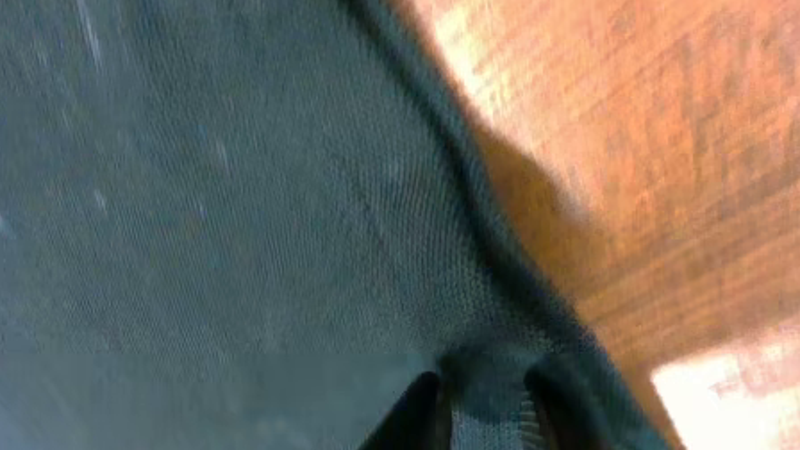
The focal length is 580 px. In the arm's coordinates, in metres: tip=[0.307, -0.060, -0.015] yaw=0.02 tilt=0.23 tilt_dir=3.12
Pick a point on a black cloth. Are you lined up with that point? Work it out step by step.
Black cloth: at (220, 250)
Where the gripper would land: (487, 396)
Gap right in the picture ≈ -0.047 m
Gap up in the picture ≈ 0.020 m
Picture right, in the arm's axes = (cos(yaw), sin(yaw)) = (cos(0.02), sin(0.02)) = (1.000, 0.020)
Picture up, in the arm's axes = (-sin(yaw), cos(yaw)) = (-0.020, 1.000)
Move = gap right × picture right + gap up × picture up = -0.047 × (1.000, 0.020) + 0.020 × (-0.020, 1.000) = (-0.047, 0.019) m
New position = tip + move = (0.307, -0.060) + (-0.047, 0.019) = (0.260, -0.041) m
Distance to move = √((-0.047)² + 0.019²) = 0.051 m
Lined up (within 0.02 m)? 0.051 ≥ 0.02, so no
